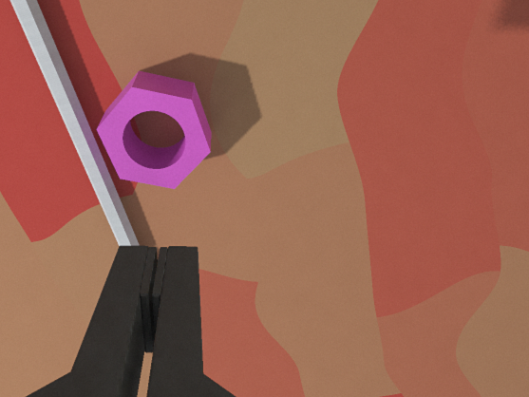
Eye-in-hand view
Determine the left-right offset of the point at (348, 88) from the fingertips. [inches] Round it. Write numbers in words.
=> two inches to the right
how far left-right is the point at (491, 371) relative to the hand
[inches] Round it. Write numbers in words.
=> five inches to the right
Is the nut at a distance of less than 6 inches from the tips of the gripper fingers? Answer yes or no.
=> yes
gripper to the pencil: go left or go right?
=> left
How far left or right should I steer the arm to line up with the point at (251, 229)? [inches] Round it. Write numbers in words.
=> one inch to the right
